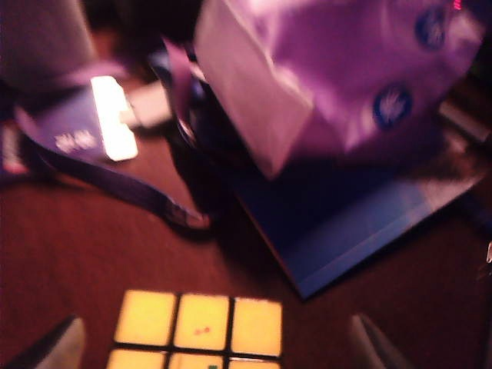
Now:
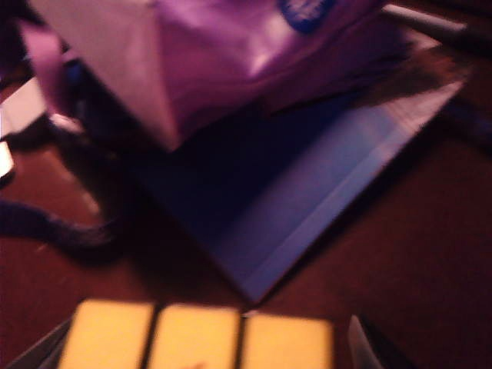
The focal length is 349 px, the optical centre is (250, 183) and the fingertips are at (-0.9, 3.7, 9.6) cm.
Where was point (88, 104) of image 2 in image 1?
[202, 116]
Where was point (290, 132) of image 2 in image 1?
[349, 185]
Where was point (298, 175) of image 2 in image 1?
[350, 218]
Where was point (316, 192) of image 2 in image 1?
[360, 233]
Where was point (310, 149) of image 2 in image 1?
[361, 201]
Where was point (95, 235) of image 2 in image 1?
[198, 221]
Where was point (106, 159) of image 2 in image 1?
[211, 166]
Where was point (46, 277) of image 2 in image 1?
[155, 241]
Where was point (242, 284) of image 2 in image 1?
[297, 284]
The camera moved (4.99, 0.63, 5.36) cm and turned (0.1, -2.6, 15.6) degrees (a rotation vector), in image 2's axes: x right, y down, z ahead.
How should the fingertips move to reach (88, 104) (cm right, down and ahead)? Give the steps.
In image 1: (202, 116)
Lens distortion: small
With the camera's turn undone = (202, 116) rotated by (-0.1, 2.6, -15.6) degrees = (202, 130)
Shift in x = 202 - 88 = 114 px
Pixels from centre = 202 - 250 = -48 px
Depth = (focal length × move right - pixels from centre × move ahead) / shift = (349 × 4.99 - (-48) × 5.36) / 114 = (1741.51 - (-257.28)) / 114 = 1998.79 / 114 = 17.5 cm
Right of the camera = (x - centre x) × depth / focal length = (88 - 250) × 17.5 / 349 = -8.1 cm
Down from the camera = (y - centre y) × depth / focal length = (104 - 183) × 17.5 / 349 = -4.0 cm
From the fingertips = (right, down, depth) - fingertips = (-8.1, -4.0, 17.5) - (-0.9, 3.7, 9.6) = (-7.2, -7.7, 7.9) cm
Between the fingers? no
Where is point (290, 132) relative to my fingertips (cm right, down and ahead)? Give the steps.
In image 1: (349, 185)
Lens distortion: small
With the camera's turn undone = (349, 185) rotated by (-0.1, 2.6, -15.6) degrees = (363, 156)
Shift in x = 363 - 290 = 73 px
Pixels from centre = 363 - 250 = 113 px
Depth = (focal length × move right - pixels from centre × move ahead) / shift = (349 × 4.99 - 113 × 5.36) / 73 = (1741.51 - 605.68) / 73 = 1135.83 / 73 = 15.6 cm
Right of the camera = (x - centre x) × depth / focal length = (290 - 250) × 15.6 / 349 = 1.8 cm
Down from the camera = (y - centre y) × depth / focal length = (132 - 183) × 15.6 / 349 = -2.3 cm
From the fingertips = (right, down, depth) - fingertips = (1.8, -2.3, 15.6) - (-0.9, 3.7, 9.6) = (2.7, -6.0, 6.0) cm
Between the fingers? no
